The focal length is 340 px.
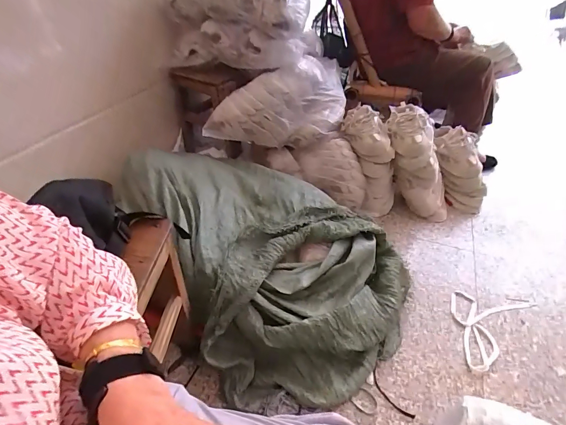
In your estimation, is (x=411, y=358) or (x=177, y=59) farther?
(x=177, y=59)

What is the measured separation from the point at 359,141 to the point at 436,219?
427mm

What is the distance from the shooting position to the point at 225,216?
0.92 m

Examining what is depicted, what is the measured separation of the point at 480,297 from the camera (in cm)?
101.8

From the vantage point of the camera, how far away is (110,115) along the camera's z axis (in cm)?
144.8

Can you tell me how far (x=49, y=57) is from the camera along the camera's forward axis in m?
1.59

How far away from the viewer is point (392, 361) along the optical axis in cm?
86.0

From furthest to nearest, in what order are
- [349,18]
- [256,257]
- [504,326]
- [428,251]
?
[428,251], [349,18], [504,326], [256,257]

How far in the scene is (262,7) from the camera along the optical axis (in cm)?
88.4

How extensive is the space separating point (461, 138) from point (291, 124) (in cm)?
68.7

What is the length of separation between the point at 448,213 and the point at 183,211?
1.02 meters

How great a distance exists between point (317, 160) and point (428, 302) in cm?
56.5

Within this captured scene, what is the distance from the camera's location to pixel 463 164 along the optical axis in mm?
1296

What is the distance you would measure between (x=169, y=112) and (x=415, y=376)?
1.17 m

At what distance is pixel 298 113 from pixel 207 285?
2.043 ft

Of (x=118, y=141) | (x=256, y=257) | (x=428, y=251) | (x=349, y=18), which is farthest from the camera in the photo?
(x=118, y=141)

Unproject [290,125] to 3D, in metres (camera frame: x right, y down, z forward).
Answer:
(0.023, -0.277, 1.092)

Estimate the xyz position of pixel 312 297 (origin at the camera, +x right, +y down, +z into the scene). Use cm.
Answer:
(7.2, 20.7, 82.6)

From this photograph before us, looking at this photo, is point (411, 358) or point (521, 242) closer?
point (411, 358)

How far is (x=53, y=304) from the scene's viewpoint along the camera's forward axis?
31.3cm

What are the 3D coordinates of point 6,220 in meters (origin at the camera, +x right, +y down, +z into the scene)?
(-0.237, 0.007, 0.293)

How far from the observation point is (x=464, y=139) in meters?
1.30

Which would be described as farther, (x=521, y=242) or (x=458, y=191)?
(x=458, y=191)
